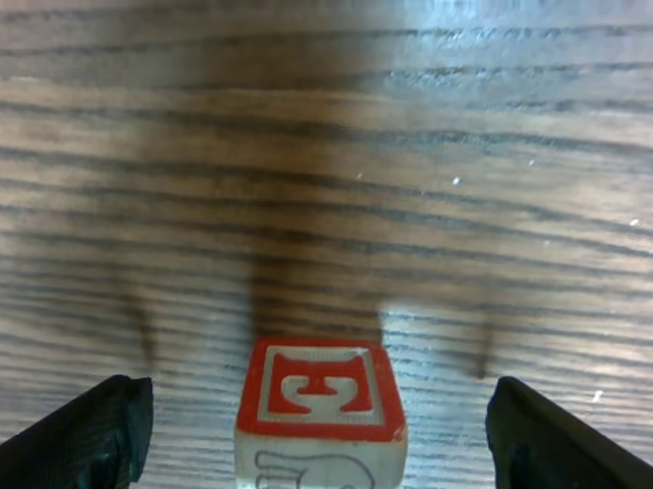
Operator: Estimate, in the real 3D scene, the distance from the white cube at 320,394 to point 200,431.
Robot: 4.5 centimetres
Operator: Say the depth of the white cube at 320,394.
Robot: 8.4 centimetres
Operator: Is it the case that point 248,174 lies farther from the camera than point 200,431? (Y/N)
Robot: N
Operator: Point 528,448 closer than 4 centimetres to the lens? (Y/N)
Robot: N
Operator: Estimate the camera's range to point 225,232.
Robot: 9.1 centimetres
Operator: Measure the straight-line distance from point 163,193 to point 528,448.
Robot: 8.4 centimetres
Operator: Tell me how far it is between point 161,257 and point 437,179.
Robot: 5.9 centimetres
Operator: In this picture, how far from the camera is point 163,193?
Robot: 8.8 centimetres
